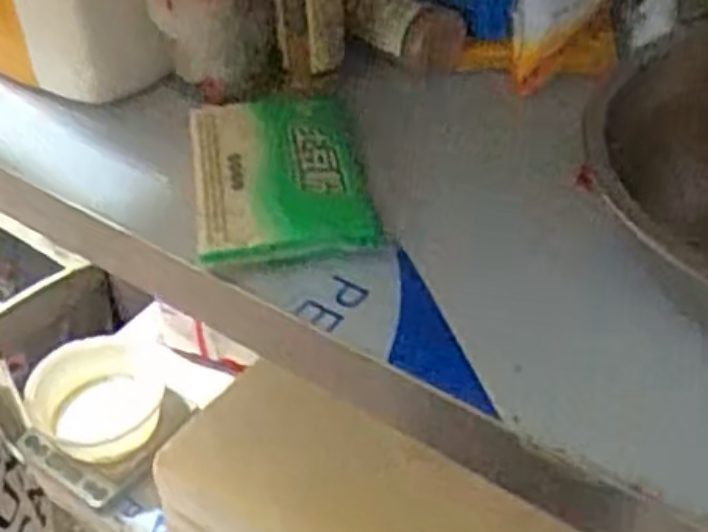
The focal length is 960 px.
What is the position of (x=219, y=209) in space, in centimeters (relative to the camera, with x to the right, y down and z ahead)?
(-6.3, -2.6, 44.3)

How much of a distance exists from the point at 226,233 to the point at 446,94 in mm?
207

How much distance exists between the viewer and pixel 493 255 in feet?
2.17

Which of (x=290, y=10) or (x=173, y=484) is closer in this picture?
(x=290, y=10)

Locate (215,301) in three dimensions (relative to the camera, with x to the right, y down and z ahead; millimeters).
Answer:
(-62, 16, 429)

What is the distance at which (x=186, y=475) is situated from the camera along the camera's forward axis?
2.106ft

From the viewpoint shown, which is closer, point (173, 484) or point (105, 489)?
point (173, 484)

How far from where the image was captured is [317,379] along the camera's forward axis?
41.8 centimetres

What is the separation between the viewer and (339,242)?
41.8cm

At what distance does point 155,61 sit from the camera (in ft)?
1.69

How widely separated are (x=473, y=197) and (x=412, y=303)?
0.25 m

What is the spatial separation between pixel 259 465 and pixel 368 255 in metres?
0.27

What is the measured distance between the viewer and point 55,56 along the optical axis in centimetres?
50.9

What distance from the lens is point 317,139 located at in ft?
1.53

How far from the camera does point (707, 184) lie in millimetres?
511

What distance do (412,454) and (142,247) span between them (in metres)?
0.24

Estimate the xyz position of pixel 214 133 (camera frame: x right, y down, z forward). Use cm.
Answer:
(-6.9, -6.5, 47.3)

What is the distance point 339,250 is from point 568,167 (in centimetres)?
21.8

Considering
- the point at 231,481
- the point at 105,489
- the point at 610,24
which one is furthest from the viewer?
the point at 105,489

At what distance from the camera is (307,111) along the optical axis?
1.575ft

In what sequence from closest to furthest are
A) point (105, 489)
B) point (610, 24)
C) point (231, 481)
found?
1. point (610, 24)
2. point (231, 481)
3. point (105, 489)

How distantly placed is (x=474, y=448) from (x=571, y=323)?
0.940 feet

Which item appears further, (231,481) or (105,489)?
(105,489)
